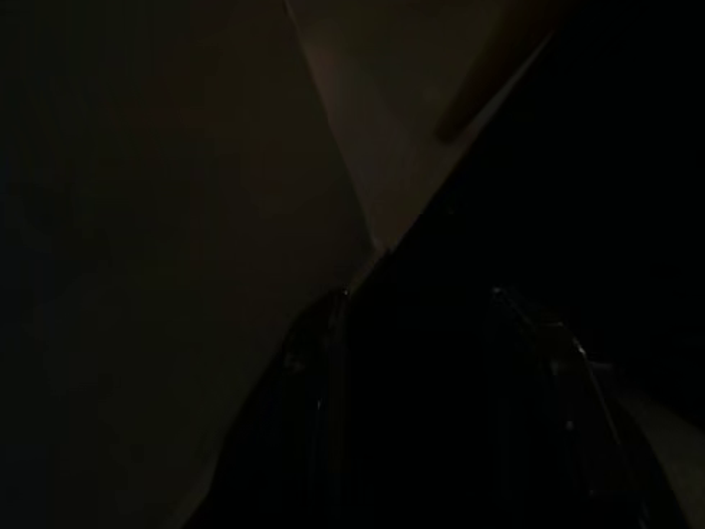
(1) How far is the spot at (377,268) from where the picture was taken (mm)? A rough figure will do. Tell me briefly.
Solution: About 705 millimeters from the camera.
(2) Please report the distance between the lens and the spot at (429,89). I need it in mm. A rough figure will do. Tell me briefly.
Solution: The camera is 784 millimeters from the spot at (429,89).
(3) Where along the depth axis is the spot at (358,65), counting from the camera (mm)? A rough figure will do. Tell me briefly.
Solution: Somewhere near 799 millimeters.
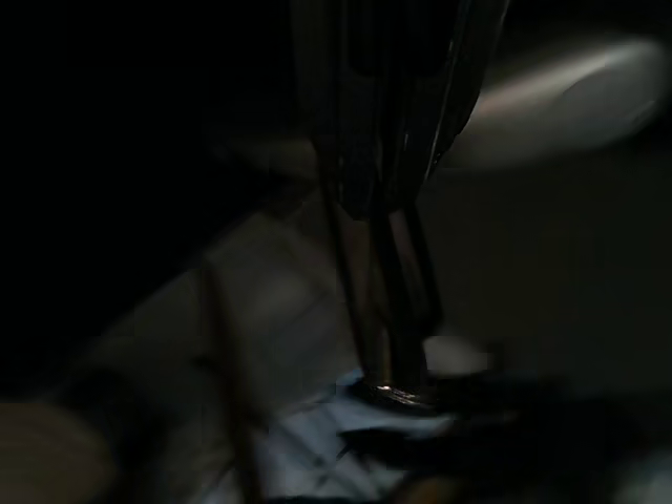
(4) How far is the spot at (458,66) from where the picture was taken (mm)? A rough figure will do. Tell me briefly.
Solution: About 65 millimeters from the camera.
(5) Please report the distance between the lens and the spot at (197,448). I need it in mm. A rough figure will do. Tell me briefly.
Solution: The camera is 852 millimeters from the spot at (197,448).
(6) Where along the depth axis is the spot at (154,465), counting from the camera (mm)? A rough figure will do. Tell me briefly.
Solution: Somewhere near 823 millimeters.
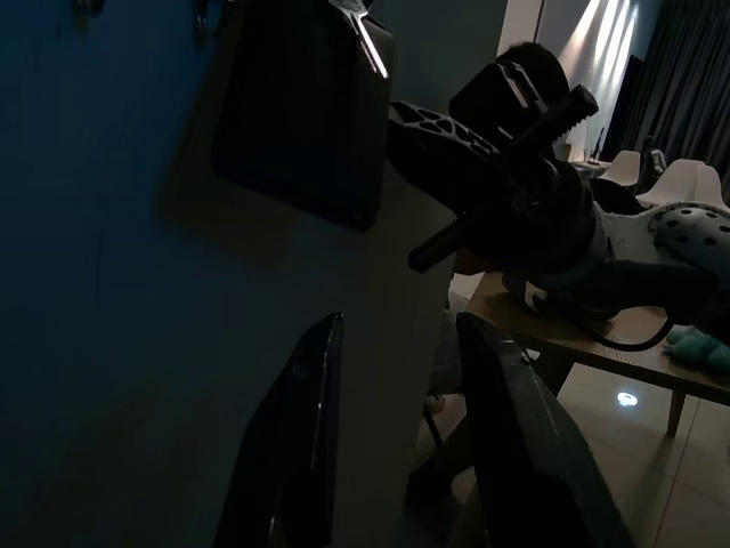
(7) How far is the spot at (558,324) from where the picture was taken (mm)? A rough figure will do. Tell me briefly.
Solution: About 633 millimeters from the camera.
(8) Please report the distance between the lens and the spot at (315,129). I need it in mm. A rough figure will do. Tell me briefly.
Solution: The camera is 168 millimeters from the spot at (315,129).
(9) Where along the depth axis is the spot at (538,274), counting from the camera (mm)? A rough figure will do. Tell me briefly.
Solution: Somewhere near 264 millimeters.
